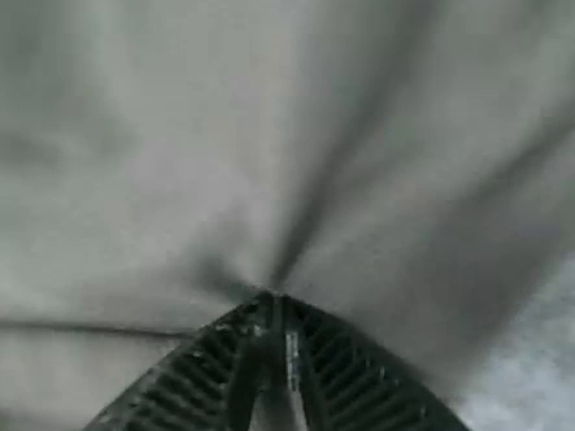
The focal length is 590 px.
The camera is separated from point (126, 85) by 11 cm.
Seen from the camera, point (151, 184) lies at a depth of 12 cm.
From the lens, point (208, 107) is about 11 cm away.
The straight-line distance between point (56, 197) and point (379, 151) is 6 cm.
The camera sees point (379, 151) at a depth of 11 cm.
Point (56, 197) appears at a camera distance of 12 cm.
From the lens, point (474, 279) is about 11 cm away.
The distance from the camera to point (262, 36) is 10 cm.
